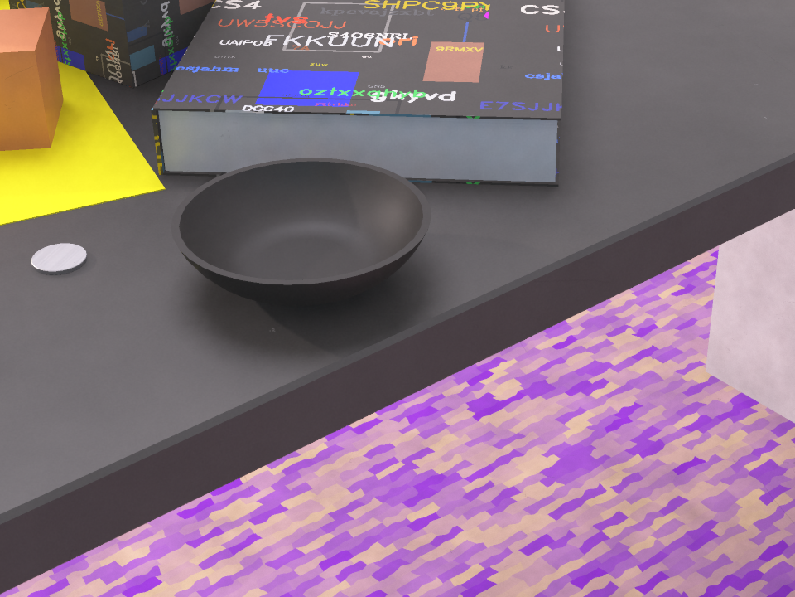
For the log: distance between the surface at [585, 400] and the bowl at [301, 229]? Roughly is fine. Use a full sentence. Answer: The real-world distance between the surface at [585, 400] and the bowl at [301, 229] is approximately 111 cm.
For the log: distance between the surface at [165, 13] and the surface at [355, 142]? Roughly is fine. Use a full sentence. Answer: The real-world distance between the surface at [165, 13] and the surface at [355, 142] is approximately 15 cm.
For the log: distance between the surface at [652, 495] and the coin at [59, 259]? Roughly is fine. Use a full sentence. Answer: The real-world distance between the surface at [652, 495] and the coin at [59, 259] is approximately 105 cm.
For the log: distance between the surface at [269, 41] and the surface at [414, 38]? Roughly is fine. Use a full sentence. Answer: The real-world distance between the surface at [269, 41] and the surface at [414, 38] is approximately 7 cm.
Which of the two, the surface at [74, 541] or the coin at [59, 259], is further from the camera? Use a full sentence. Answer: Between the surface at [74, 541] and the coin at [59, 259], the more distant from the lens is the coin at [59, 259].
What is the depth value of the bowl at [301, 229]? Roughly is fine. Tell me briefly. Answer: The camera depth at the bowl at [301, 229] is 57 cm.
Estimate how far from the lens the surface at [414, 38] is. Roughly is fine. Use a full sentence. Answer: The estimated depth of the surface at [414, 38] from the camera is 67 cm.
